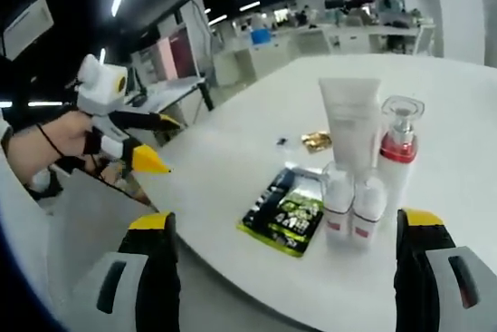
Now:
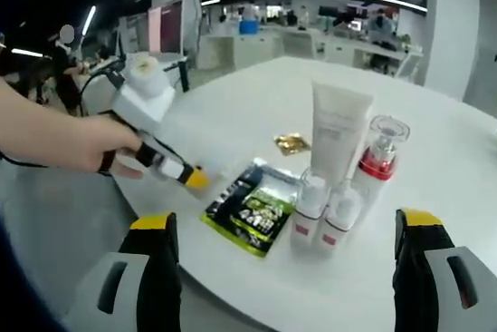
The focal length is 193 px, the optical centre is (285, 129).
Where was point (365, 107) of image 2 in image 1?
[373, 92]
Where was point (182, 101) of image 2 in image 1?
[208, 119]
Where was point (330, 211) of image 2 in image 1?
[357, 203]
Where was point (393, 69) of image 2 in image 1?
[410, 46]
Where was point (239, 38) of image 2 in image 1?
[254, 49]
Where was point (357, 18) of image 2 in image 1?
[363, 4]
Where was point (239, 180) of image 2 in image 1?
[272, 186]
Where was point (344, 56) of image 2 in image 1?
[360, 44]
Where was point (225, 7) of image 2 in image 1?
[234, 22]
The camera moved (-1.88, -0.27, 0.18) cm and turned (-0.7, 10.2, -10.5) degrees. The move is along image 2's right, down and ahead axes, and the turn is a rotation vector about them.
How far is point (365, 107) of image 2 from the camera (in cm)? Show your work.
In image 1: (373, 92)
Lens distortion: too large to triangulate
Depth by eye ≈ 16.6 cm
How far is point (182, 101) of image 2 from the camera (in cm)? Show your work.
In image 1: (208, 119)
Lens distortion: too large to triangulate
Depth by eye ≈ 60.3 cm
